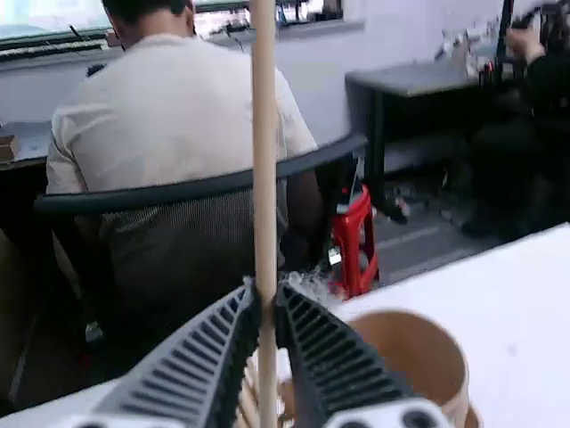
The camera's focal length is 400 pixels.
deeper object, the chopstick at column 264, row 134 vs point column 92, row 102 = point column 92, row 102
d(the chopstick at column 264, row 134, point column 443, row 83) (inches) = 68.9
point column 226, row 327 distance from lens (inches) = 4.3
